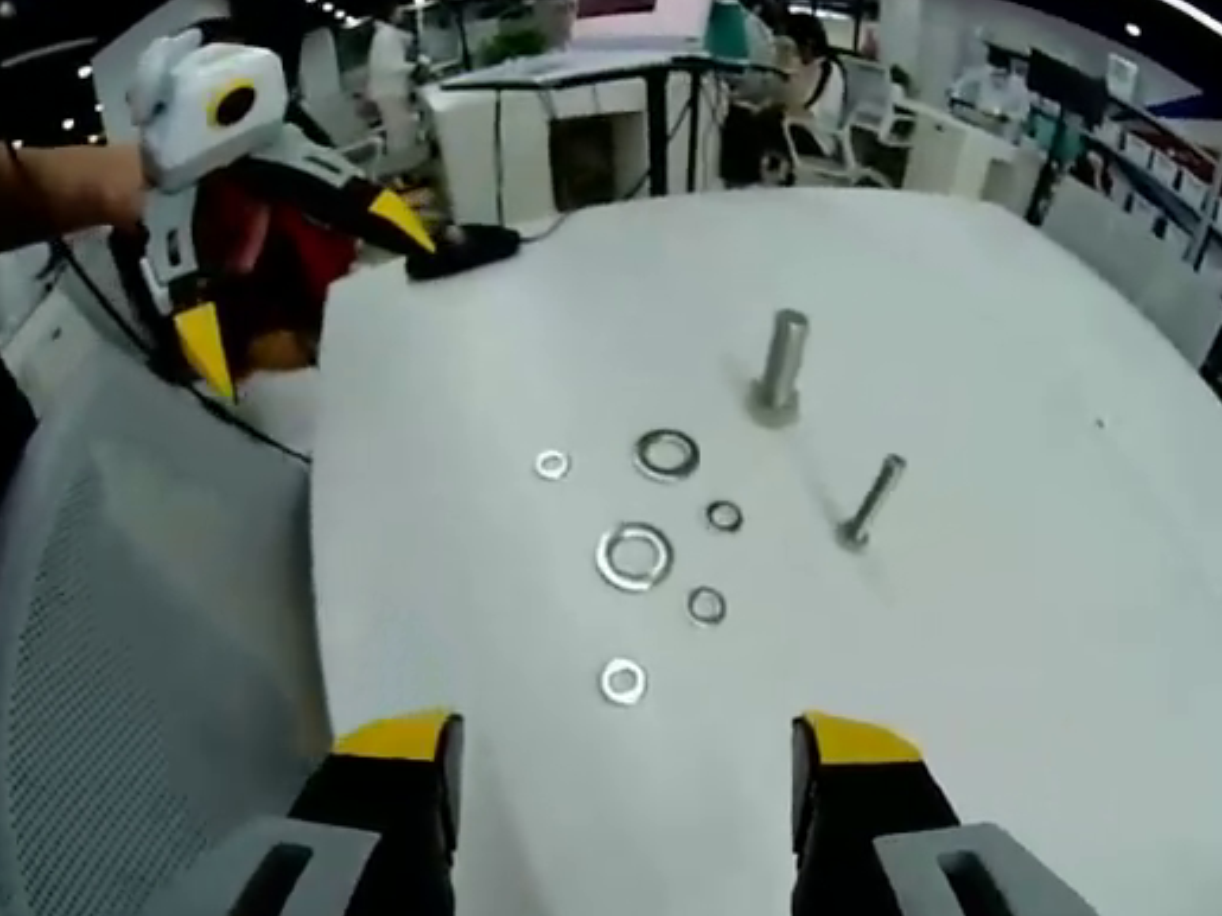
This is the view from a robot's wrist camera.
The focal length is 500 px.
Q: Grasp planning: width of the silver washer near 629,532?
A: 3.4 centimeters
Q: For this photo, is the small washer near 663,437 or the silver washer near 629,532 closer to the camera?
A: The silver washer
